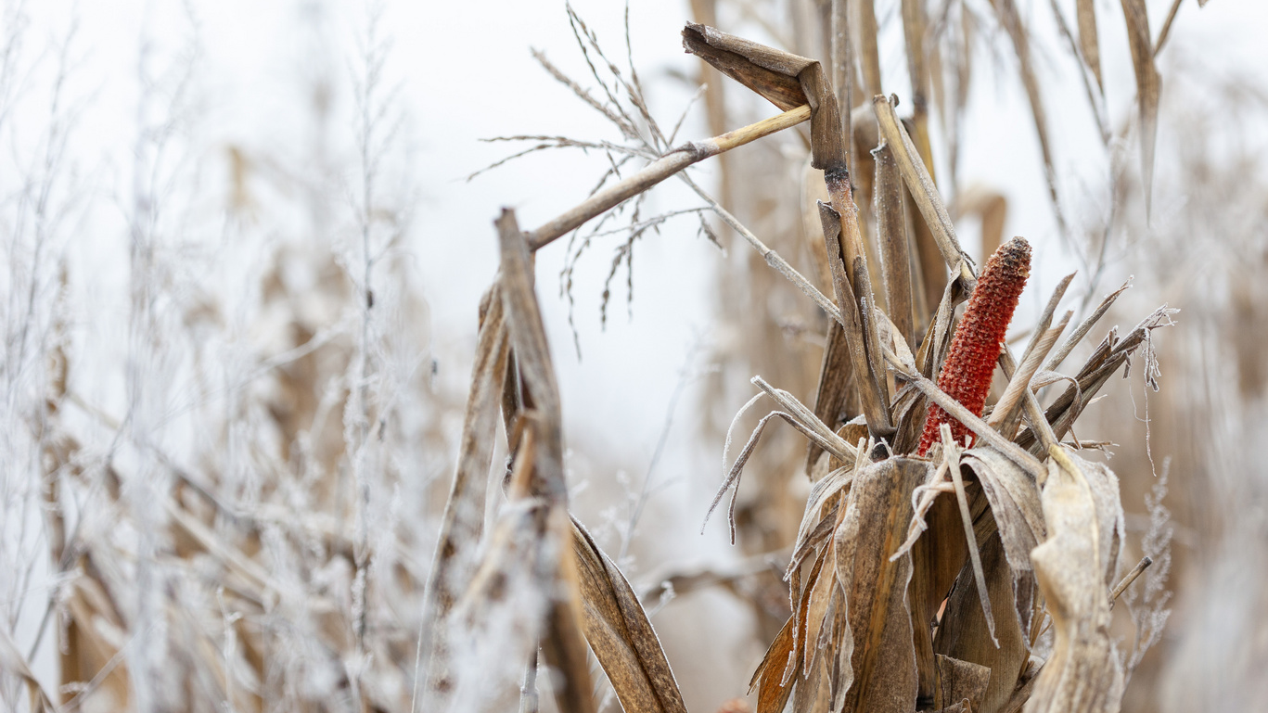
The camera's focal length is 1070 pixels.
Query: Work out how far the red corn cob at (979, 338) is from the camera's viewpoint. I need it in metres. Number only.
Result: 0.600
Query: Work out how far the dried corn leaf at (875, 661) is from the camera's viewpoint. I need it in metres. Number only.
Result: 0.594
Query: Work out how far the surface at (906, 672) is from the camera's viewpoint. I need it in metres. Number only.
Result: 0.597
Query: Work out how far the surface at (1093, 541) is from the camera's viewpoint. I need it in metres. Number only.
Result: 0.511
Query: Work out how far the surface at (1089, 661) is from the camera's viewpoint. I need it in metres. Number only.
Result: 0.500
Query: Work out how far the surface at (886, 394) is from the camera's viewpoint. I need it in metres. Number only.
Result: 0.619
